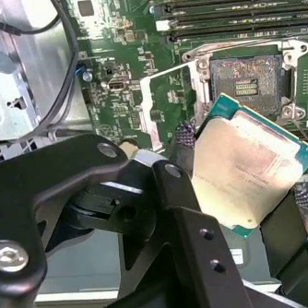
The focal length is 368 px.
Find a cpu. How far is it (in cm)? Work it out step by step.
Position in the image: (252, 159)
Edges: (195, 141), (284, 195)
Span in pixels = sqrt((284 - 195)^2 + (195 - 141)^2) = 104 px
Actual span ≈ 4.2 cm
Distance = focal length * actual span / span in pixels = 368 * 4.2 / 104 = 14.9 cm
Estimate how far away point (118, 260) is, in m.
0.279
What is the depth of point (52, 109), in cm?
27.0
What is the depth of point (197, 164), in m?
0.144
